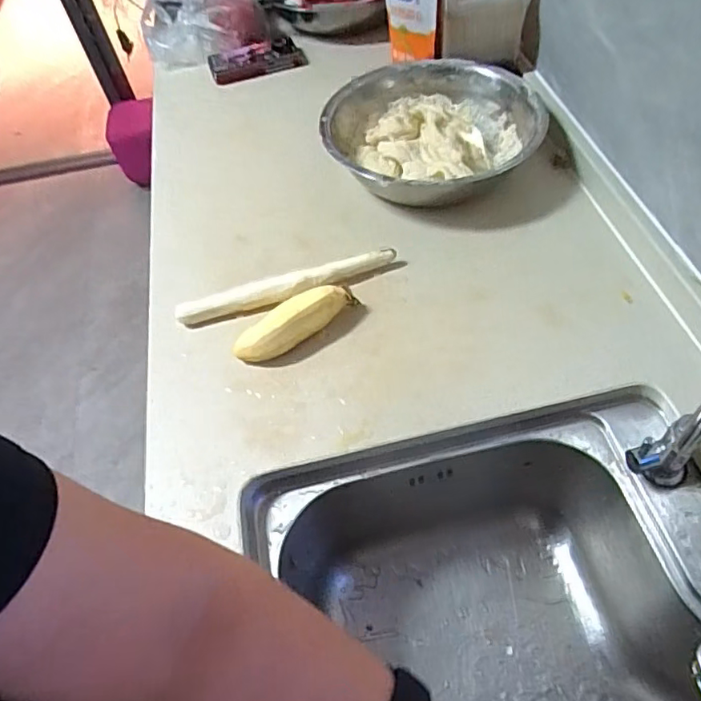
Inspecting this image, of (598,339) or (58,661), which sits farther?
(598,339)

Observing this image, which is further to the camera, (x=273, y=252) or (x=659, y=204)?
(x=273, y=252)

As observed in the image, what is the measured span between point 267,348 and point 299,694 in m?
0.41

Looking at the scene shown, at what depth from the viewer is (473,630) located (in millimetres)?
637

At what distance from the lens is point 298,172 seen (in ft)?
2.79

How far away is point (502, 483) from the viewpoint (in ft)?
1.99

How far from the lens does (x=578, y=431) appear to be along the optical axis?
1.839 ft

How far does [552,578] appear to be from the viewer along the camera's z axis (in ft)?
2.13

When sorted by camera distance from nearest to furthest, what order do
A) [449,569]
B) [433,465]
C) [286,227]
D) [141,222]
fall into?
[433,465] < [449,569] < [286,227] < [141,222]

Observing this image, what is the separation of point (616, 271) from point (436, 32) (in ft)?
1.52

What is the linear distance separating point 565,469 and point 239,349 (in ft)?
1.24

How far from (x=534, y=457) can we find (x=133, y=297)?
1548mm

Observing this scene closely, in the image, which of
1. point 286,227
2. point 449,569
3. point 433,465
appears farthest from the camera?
point 286,227

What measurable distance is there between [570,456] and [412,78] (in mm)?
609

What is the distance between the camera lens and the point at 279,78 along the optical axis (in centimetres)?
100.8

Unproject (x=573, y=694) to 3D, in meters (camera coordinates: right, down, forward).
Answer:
(0.248, 0.383, 0.579)

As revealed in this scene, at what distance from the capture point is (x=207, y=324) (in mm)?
670

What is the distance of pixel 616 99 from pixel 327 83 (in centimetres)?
51.0

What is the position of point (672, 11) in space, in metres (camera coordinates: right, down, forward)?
(0.326, -0.341, 0.558)

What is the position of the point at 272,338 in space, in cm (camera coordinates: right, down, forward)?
(-8.3, -1.2, 61.0)

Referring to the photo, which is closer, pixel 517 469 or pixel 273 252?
pixel 517 469

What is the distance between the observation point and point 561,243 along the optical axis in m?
0.69

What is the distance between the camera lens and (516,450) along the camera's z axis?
1.888ft
